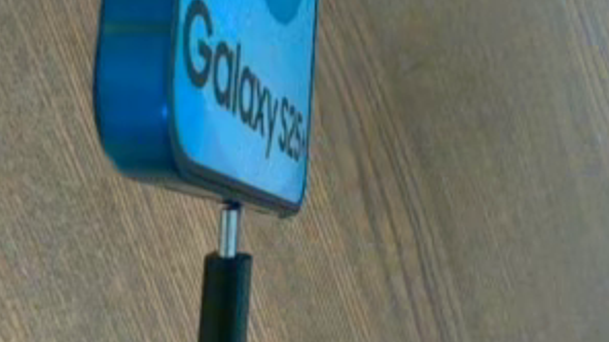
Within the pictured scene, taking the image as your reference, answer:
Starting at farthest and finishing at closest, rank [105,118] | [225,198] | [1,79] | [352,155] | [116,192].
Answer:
[352,155]
[116,192]
[1,79]
[225,198]
[105,118]

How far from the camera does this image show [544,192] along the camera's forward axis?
37.7cm

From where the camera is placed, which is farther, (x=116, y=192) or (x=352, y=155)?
(x=352, y=155)

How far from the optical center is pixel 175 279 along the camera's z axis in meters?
0.269

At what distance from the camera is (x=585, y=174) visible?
0.394 metres

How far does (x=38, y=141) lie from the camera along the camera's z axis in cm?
24.2

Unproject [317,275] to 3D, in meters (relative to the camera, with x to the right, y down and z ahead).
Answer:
(0.005, 0.046, 0.303)

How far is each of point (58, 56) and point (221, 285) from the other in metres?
0.182

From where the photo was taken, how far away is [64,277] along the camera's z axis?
246 millimetres

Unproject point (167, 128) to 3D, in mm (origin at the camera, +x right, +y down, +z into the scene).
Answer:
(-12, -4, 59)

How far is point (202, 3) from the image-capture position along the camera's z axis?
6.5 cm

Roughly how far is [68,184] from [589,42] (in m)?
0.303

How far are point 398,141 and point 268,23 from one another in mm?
240

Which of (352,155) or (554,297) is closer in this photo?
(352,155)

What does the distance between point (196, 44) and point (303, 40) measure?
5.6cm

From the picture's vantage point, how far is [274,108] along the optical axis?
9.8 centimetres

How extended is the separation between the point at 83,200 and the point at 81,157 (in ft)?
0.055

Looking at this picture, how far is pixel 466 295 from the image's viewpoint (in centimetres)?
34.7

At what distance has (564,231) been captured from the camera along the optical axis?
0.385 m

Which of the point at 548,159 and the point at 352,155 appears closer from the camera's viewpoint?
the point at 352,155

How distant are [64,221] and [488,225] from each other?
0.215 m

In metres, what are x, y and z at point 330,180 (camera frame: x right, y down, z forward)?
(0.011, 0.004, 0.307)

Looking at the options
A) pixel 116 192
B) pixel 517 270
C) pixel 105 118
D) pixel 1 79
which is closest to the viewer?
pixel 105 118
